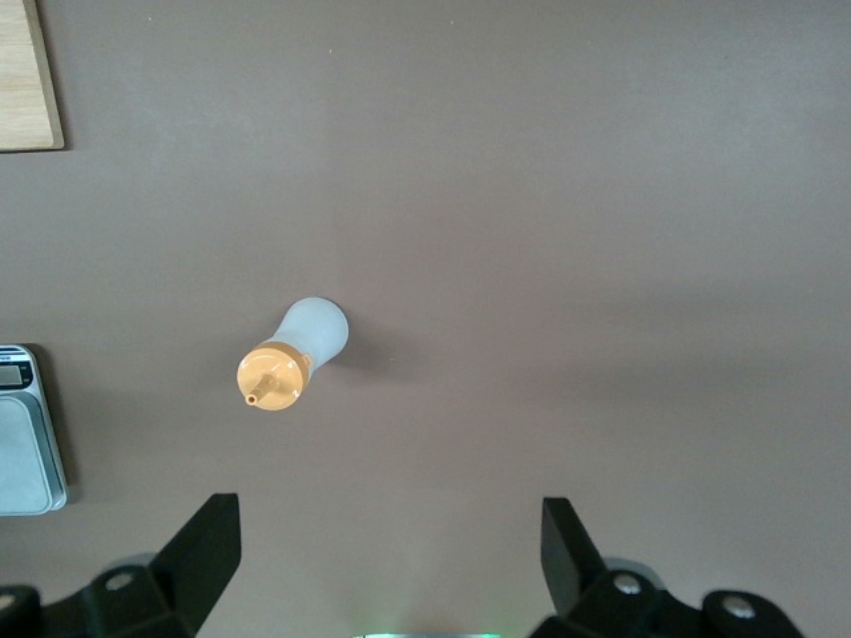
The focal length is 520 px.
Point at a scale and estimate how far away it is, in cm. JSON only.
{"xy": [33, 488], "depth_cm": 57.8}
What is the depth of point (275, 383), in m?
0.40
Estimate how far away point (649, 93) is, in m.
0.49
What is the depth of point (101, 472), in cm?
61.2
